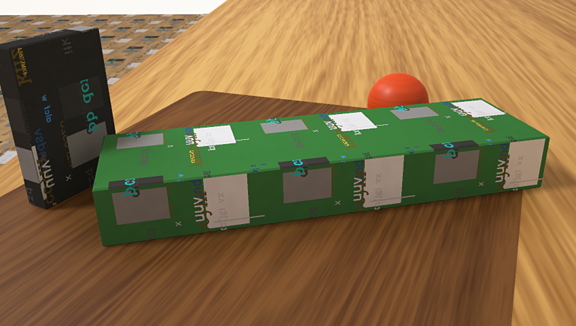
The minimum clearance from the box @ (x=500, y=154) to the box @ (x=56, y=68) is 0.7 cm.
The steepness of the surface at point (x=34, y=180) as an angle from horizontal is 90 deg.
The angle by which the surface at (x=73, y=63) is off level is 90 deg.
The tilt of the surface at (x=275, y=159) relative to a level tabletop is 0 deg.
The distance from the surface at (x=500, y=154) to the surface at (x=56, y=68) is 22.5 cm.
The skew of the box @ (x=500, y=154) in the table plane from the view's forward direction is 78 deg.
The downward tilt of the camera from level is 25 deg.
